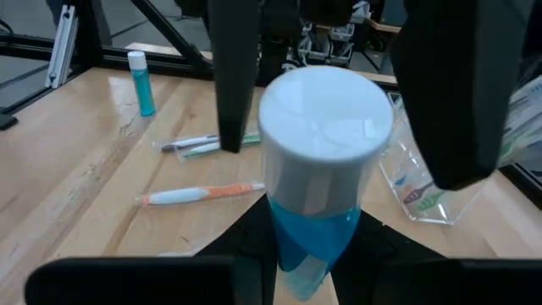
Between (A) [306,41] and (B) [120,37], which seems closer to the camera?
(A) [306,41]

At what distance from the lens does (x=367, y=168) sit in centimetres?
4.7

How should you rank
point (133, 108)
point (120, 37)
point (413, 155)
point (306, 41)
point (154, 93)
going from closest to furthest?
1. point (413, 155)
2. point (133, 108)
3. point (154, 93)
4. point (306, 41)
5. point (120, 37)

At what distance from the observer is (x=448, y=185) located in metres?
0.057

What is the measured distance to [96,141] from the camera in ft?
1.167

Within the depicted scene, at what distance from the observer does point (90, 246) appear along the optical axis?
0.236 meters

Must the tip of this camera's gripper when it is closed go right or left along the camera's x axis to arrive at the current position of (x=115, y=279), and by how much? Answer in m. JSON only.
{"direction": "left", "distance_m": 0.031}

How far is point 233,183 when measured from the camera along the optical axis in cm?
32.2

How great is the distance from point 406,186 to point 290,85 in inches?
12.50

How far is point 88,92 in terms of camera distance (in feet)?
1.495

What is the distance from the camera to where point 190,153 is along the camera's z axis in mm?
354

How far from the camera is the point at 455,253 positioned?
280 millimetres

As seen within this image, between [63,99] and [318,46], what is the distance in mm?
1945

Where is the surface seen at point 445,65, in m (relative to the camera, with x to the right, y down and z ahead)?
(0.040, -0.020, 0.062)

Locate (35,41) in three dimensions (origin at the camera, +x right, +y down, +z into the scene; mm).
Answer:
(-475, -225, 544)

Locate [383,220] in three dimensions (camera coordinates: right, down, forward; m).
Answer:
(0.124, 0.075, 0.305)

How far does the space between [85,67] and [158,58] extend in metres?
0.136

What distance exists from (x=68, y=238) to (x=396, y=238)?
0.279 meters

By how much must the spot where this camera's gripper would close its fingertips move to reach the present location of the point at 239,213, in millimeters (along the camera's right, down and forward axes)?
(-45, 44, 180)

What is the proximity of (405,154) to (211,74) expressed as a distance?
1.267 ft

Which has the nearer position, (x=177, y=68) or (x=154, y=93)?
(x=154, y=93)

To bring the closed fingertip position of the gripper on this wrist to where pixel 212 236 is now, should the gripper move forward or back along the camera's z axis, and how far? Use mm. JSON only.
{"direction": "forward", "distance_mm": 151}

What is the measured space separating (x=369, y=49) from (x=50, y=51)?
3.611 meters

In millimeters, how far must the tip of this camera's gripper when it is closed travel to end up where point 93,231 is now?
229

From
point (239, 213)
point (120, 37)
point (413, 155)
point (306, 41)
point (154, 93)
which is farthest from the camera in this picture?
point (120, 37)

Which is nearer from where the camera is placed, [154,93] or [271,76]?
[154,93]

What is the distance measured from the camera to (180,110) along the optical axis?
44.6cm
